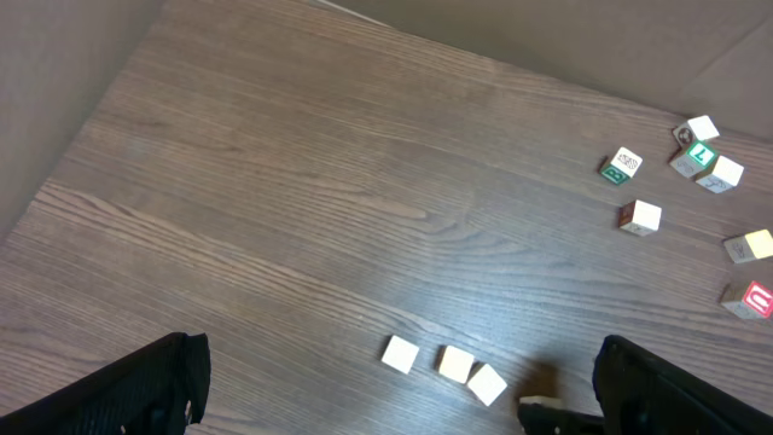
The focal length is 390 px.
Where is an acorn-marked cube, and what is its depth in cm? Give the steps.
Pixel: (621, 164)
Edge pixels: (611, 181), (631, 151)
Span in pixels = sqrt((631 - 611)**2 + (181 - 151)**2) = 36 px
Actual span ~ 4.2 cm
Depth = focal length * actual span / span in pixels = 390 * 4.2 / 36 = 45.5 cm
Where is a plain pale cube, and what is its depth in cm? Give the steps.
Pixel: (457, 360)
Edge pixels: (440, 359), (470, 369)
Span in pixels = sqrt((470 - 440)**2 + (369 - 359)**2) = 32 px
Actual span ~ 3.2 cm
Depth = focal length * actual span / span in pixels = 390 * 3.2 / 32 = 39.0 cm
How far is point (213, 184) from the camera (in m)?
0.494
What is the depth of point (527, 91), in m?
0.543
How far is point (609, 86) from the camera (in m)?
0.540
